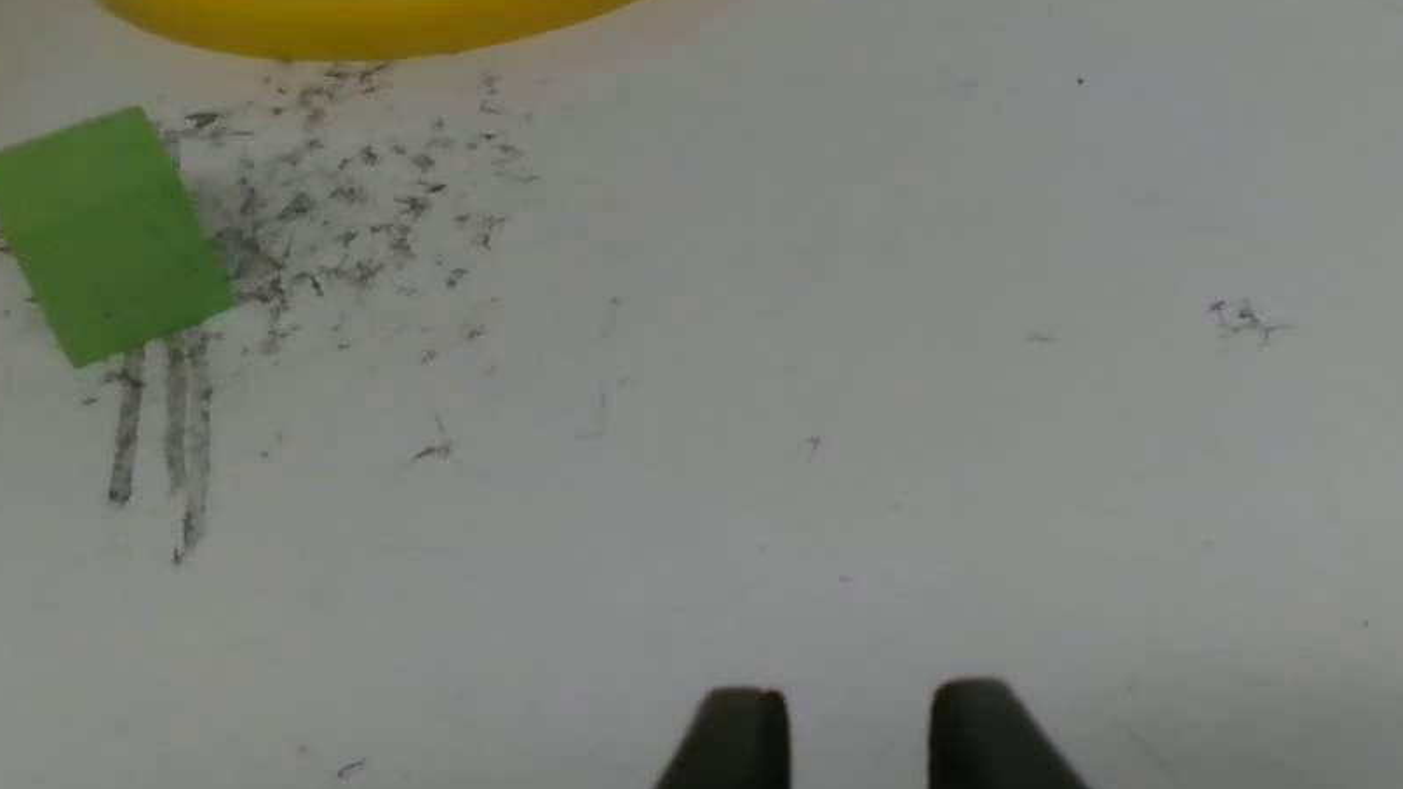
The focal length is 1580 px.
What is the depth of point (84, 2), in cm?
45.5
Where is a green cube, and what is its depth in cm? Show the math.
Pixel: (94, 206)
Edges: (59, 132), (151, 341)
Span in pixels = sqrt((151 - 59)**2 + (341 - 132)**2) = 228 px
Physical span ~ 4.7 cm
Distance from the camera = focal length * physical span / span in pixels = 1580 * 4.7 / 228 = 32.6 cm
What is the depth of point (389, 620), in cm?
28.1
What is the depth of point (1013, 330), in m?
0.324
